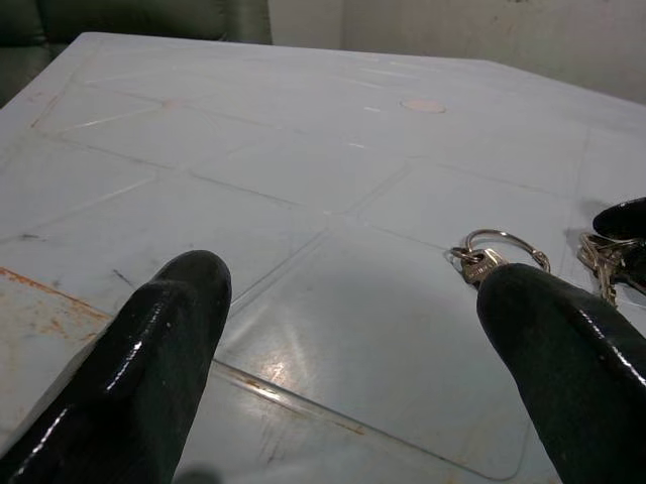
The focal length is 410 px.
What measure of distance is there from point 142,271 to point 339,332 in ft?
0.294

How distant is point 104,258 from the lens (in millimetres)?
182

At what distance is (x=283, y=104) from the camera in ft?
1.354

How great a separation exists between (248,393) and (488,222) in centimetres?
17.3

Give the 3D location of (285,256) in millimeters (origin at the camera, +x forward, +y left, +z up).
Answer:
(196, 20, -9)

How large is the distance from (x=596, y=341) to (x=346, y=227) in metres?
0.163

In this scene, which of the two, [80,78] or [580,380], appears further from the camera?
[80,78]

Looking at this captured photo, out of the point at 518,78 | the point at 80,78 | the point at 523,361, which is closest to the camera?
the point at 523,361

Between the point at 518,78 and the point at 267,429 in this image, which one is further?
the point at 518,78

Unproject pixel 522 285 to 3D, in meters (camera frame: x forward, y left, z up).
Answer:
(0.085, -0.041, -0.010)

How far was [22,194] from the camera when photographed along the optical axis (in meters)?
0.222

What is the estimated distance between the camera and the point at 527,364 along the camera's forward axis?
8.2 centimetres

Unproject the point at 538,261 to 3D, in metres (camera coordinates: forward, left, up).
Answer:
(0.210, -0.108, -0.013)

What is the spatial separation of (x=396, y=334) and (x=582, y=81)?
3.047 ft

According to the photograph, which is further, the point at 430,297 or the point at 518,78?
the point at 518,78

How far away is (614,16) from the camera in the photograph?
81.7 cm

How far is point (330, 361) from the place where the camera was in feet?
0.481

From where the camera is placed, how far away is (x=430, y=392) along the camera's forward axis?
13.9 centimetres

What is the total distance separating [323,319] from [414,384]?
0.043 meters

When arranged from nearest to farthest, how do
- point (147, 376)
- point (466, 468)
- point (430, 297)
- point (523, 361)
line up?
point (147, 376), point (523, 361), point (466, 468), point (430, 297)

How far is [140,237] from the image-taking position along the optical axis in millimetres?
198

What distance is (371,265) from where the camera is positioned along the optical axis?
0.195 metres

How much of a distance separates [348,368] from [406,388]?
0.82 inches
